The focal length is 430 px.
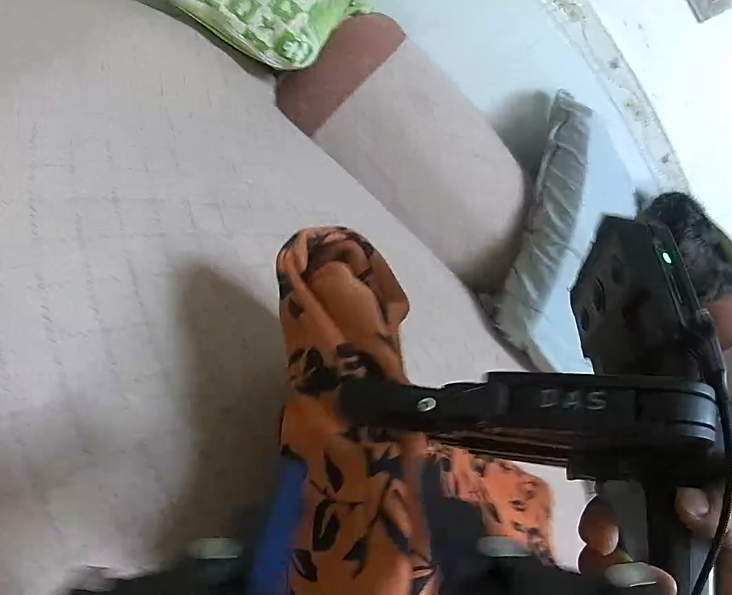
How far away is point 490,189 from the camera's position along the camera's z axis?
2.039 ft

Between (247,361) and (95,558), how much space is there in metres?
0.152

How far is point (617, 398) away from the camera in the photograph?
0.098 m

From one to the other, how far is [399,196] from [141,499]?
506mm

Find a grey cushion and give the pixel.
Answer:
(554,197)

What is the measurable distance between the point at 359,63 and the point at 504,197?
0.300 meters

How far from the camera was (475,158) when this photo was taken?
0.616 meters

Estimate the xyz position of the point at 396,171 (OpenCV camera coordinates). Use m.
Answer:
(0.042, -0.175, 0.573)

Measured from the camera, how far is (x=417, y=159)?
57.7cm

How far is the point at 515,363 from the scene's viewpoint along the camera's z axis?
0.641 metres

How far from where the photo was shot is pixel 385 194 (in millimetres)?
577

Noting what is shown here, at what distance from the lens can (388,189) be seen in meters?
0.575

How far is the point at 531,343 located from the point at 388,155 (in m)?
0.355

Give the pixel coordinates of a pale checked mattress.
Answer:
(7, 231)

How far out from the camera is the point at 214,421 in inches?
8.27

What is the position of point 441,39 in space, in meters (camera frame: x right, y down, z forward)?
(0.149, -0.511, 0.716)
